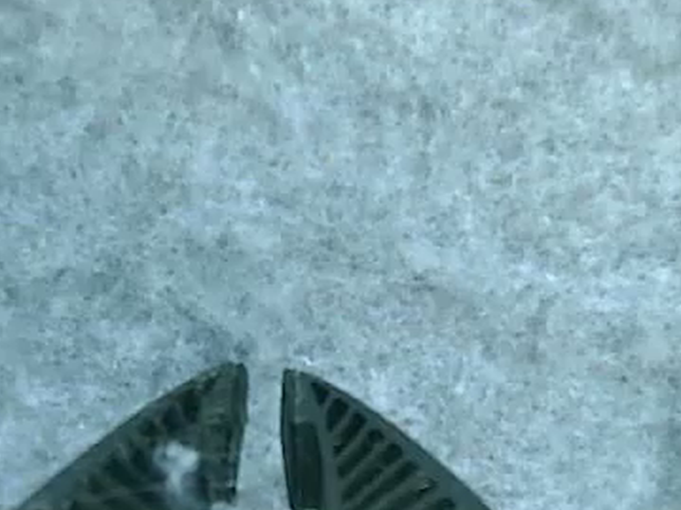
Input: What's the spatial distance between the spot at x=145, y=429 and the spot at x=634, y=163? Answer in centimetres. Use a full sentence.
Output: distance from the spot at x=145, y=429 to the spot at x=634, y=163 is roughly 8.9cm
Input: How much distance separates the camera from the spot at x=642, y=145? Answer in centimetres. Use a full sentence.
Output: The depth of the spot at x=642, y=145 is 14.2cm.
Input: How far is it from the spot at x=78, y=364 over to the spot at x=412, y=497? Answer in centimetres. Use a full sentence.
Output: The estimated distance from the spot at x=412, y=497 to the spot at x=78, y=364 is 5.9cm.
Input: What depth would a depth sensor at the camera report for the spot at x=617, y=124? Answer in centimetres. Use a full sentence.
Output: The image puts the spot at x=617, y=124 at a depth of 14.2cm.
